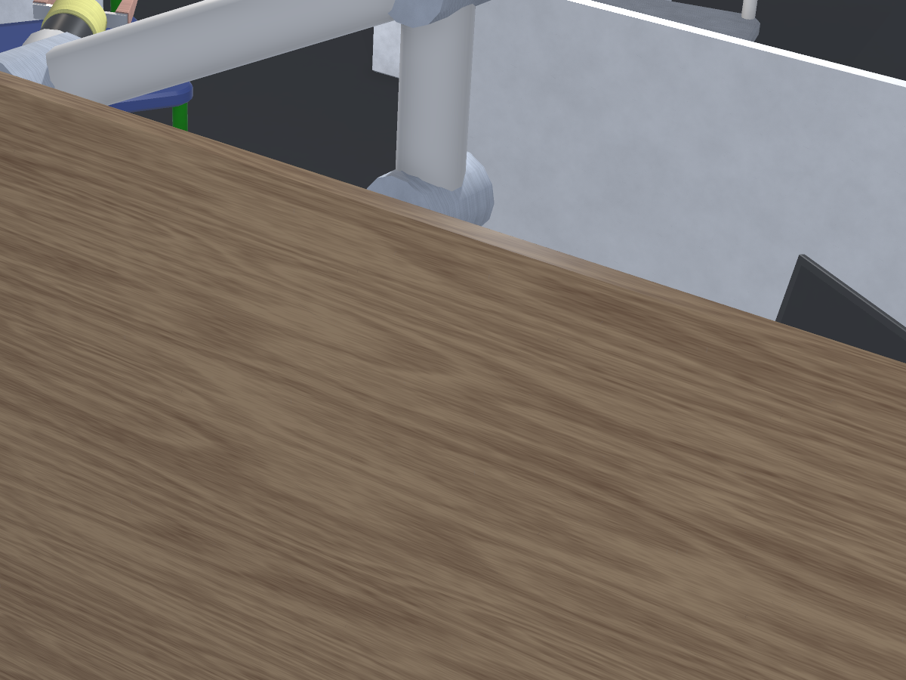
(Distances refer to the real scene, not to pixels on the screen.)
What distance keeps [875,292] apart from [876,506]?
127.6 centimetres

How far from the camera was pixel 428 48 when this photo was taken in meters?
1.96

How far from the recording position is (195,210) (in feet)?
4.61

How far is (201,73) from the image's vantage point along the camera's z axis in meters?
2.01

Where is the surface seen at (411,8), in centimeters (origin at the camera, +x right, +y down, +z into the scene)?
(-4.4, -34.7, 192.9)

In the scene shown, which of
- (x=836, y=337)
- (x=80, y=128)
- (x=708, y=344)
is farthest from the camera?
(x=836, y=337)

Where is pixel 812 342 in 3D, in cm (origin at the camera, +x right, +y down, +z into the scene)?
(23.0, 0.2, 117.8)

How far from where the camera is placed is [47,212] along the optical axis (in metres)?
1.49

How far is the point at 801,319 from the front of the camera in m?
1.99

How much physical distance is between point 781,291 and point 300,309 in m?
1.25

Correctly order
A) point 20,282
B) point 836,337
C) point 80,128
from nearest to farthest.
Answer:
point 80,128 < point 20,282 < point 836,337

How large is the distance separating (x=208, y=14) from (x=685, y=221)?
82.6 cm

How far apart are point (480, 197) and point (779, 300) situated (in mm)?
600

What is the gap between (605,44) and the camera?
248.4cm

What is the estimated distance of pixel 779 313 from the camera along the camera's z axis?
202.4 cm

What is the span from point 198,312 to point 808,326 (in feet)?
2.60

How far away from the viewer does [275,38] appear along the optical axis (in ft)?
6.47

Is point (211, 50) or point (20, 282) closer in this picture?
point (20, 282)

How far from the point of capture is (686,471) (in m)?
1.26

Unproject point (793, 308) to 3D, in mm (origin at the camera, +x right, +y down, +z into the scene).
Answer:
(370, -34, 2004)

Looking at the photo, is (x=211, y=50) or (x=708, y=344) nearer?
(x=708, y=344)

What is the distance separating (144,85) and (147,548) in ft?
2.04
